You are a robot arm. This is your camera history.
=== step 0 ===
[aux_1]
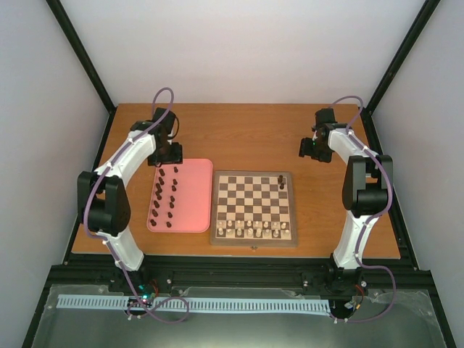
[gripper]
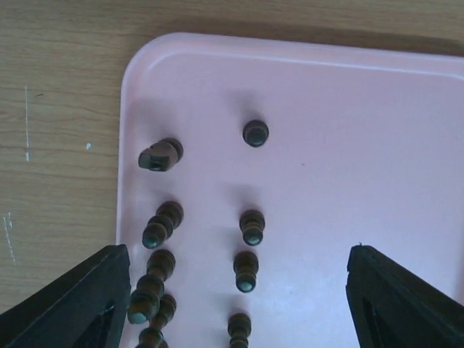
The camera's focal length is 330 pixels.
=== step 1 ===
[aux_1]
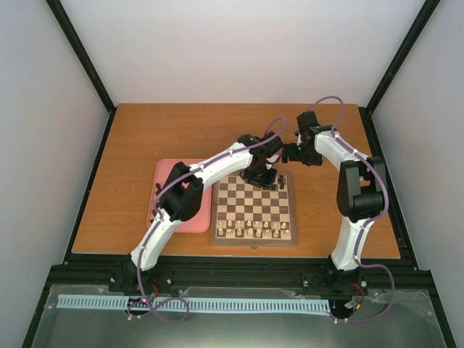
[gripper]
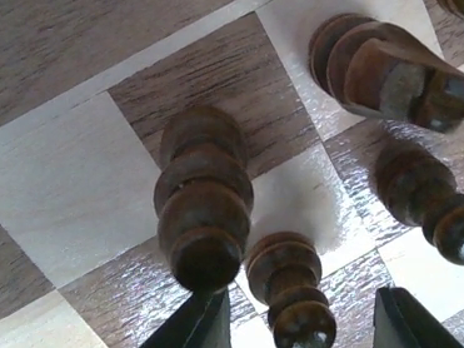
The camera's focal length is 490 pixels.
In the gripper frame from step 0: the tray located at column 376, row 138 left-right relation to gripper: Right.
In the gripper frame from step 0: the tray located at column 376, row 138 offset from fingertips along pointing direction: 10.8 centimetres.
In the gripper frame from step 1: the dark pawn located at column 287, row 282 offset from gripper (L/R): Left by 0.3 centimetres.
